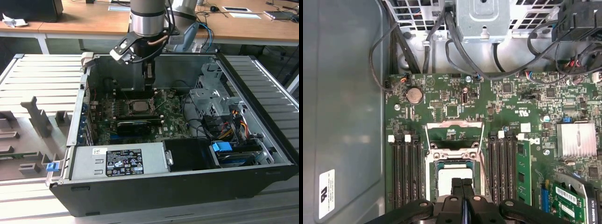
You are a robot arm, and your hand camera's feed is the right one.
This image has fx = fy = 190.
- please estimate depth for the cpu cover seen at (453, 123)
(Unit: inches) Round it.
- 10 in
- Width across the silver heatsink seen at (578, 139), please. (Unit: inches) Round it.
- 2 in
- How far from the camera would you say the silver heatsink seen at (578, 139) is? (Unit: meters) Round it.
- 0.23 m
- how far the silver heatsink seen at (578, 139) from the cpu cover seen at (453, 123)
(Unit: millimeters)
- 160 mm
